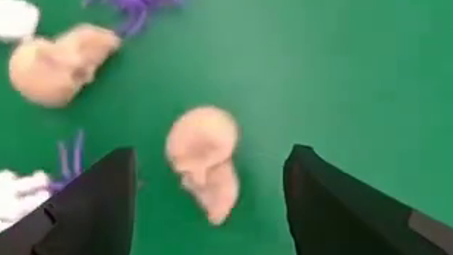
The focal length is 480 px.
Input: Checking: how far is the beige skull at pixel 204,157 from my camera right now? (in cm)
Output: 15.0 centimetres, roughly.
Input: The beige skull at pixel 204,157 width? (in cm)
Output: 2.0 centimetres
